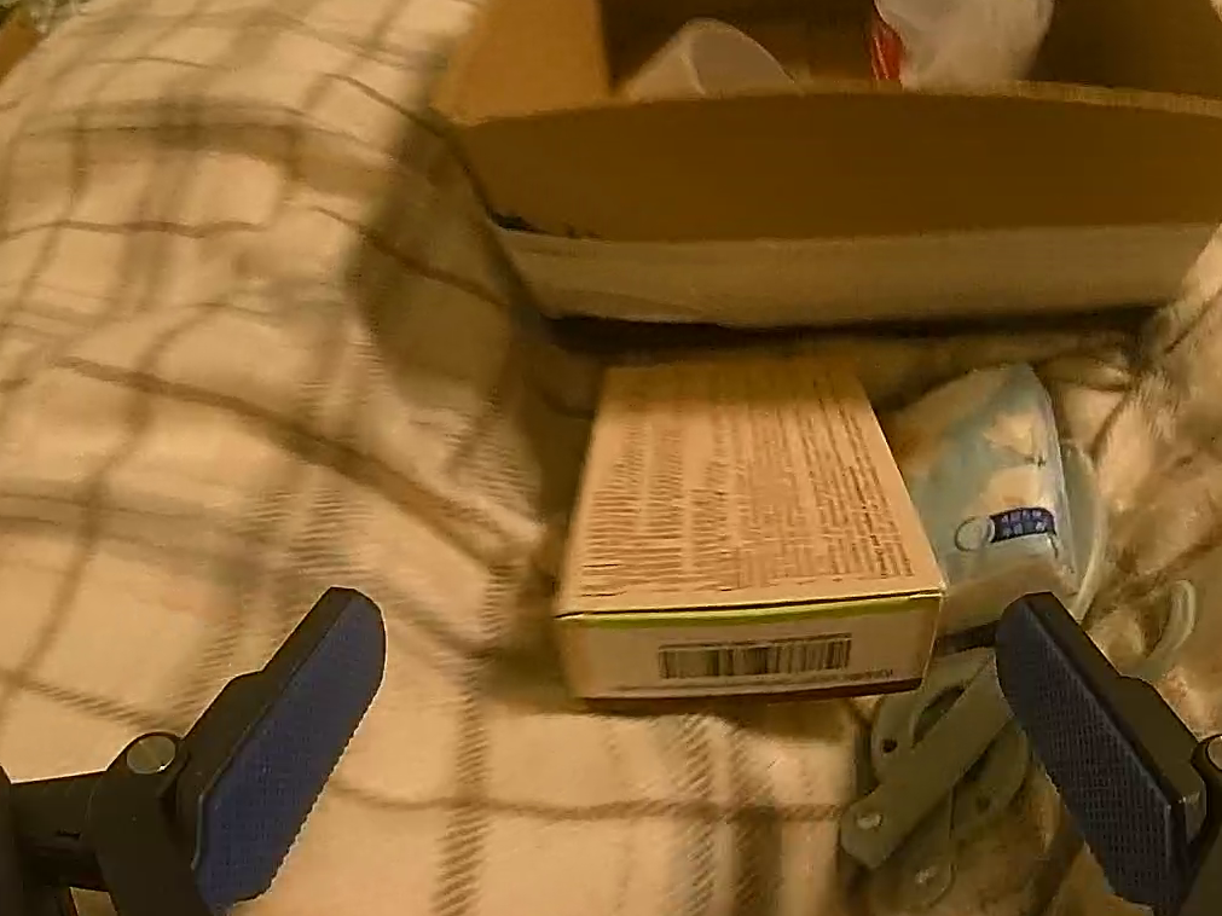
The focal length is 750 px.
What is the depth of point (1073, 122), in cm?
14.7
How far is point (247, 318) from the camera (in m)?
0.18
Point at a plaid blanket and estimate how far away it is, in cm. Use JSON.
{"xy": [174, 345], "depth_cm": 15.7}
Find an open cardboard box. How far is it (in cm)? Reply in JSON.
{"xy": [839, 163], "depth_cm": 16.3}
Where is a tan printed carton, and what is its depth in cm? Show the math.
Location: (754, 526)
Opposite edges: (568, 536), (921, 526)
Size in pixels = √((921 - 568)² + (536 - 526)²) = 353 px
Actual size ≈ 7.4 cm
Distance = focal length × actual size / size in pixels = 750 × 7.4 / 353 = 15.7 cm
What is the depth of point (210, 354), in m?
0.16
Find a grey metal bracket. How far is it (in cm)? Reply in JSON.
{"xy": [936, 780], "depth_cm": 14.3}
